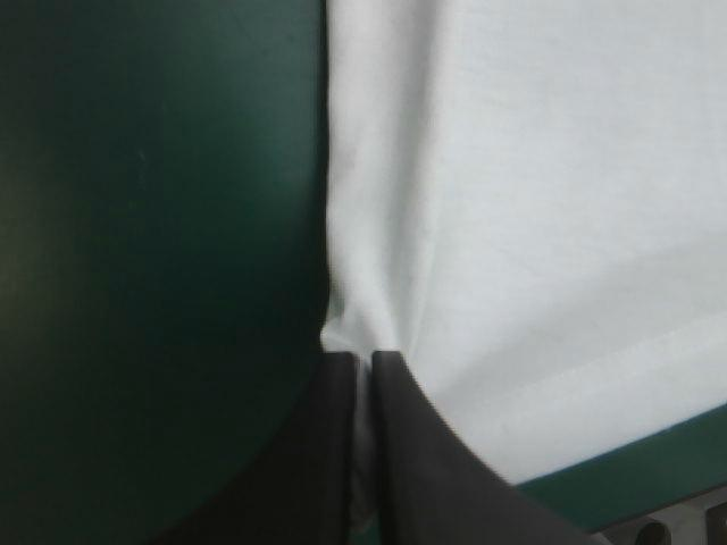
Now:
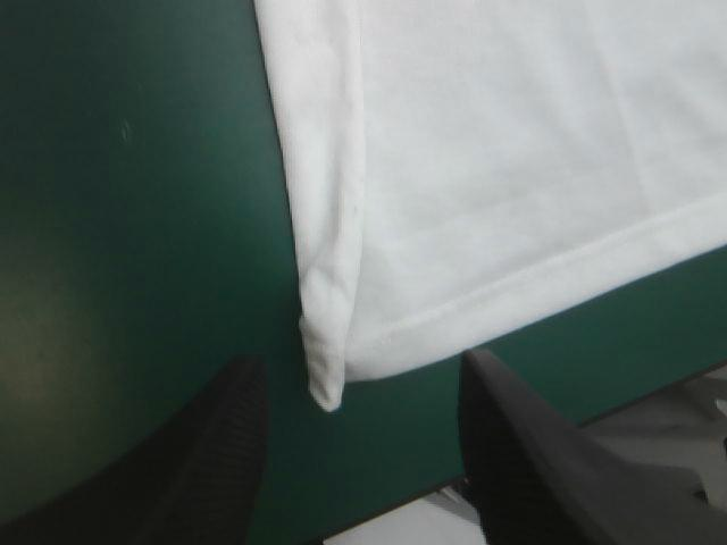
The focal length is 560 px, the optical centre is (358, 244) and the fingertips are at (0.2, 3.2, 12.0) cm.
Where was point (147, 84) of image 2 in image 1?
[173, 105]
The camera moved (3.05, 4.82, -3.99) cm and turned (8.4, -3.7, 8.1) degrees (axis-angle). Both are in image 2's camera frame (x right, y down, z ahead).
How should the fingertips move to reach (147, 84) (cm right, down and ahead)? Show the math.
In image 1: (173, 105)
Lens distortion: small
With the camera's turn undone = (173, 105) rotated by (-8.4, 3.7, -8.1) degrees = (205, 215)
Disparity in y = 215 − 84 = 131 px
Pixels from centre = 215 − 244 = -29 px
Depth = (focal length × move down − pixels from centre × move ahead) ÷ disparity = (560 × 4.82 − (-29) × (-3.99)) ÷ 131 = (2699.2 − 115.71) ÷ 131 = 2583.49 ÷ 131 = 19.7 cm
Right of the camera = (x − centre x) × depth ÷ focal length = (147 − 358) × 19.7 ÷ 560 = -7.4 cm
Down from the camera = (y − centre y) × depth ÷ focal length = (84 − 244) × 19.7 ÷ 560 = -5.6 cm
Offset = (right, down, depth) − fingertips = (-7.4, -5.6, 19.7) − (0.2, 3.2, 12.0) = (-7.6, -8.8, 7.7) cm
Would closing now pinch that exact spot? no
